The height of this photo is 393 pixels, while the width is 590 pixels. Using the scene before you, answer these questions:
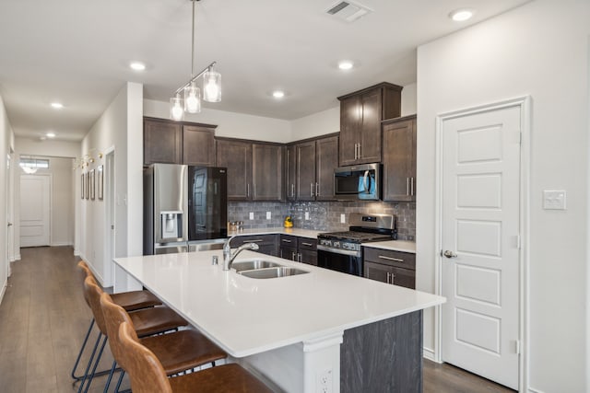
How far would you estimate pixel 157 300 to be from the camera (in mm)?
2709

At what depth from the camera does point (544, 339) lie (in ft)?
7.85

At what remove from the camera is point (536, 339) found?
2430 millimetres

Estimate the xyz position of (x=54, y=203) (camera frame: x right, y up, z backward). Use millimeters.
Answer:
(-6667, -205, -10641)

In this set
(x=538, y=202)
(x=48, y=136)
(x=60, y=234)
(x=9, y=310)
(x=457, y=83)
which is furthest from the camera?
(x=60, y=234)

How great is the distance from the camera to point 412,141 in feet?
12.3

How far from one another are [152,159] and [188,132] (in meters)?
0.57

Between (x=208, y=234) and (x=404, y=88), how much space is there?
2742mm

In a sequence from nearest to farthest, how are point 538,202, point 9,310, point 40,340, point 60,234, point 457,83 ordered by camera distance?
point 538,202 → point 457,83 → point 40,340 → point 9,310 → point 60,234

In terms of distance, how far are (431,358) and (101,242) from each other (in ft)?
16.5

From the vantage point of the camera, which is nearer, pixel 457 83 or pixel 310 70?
pixel 457 83

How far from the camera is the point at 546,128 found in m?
2.40

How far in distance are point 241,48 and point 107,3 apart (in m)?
1.07

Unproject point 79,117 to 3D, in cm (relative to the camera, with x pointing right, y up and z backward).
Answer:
(-341, 126, -607)

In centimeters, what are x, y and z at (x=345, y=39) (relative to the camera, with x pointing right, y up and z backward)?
(40, 124, -303)

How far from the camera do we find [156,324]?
2.25 meters

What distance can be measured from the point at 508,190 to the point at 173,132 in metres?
3.63

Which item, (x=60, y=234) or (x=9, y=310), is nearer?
(x=9, y=310)

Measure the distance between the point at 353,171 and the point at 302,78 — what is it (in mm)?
1199

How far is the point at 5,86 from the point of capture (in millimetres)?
4336

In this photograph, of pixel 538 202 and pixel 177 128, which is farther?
pixel 177 128

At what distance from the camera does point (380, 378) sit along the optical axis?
173 centimetres

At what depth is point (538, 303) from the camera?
7.95ft
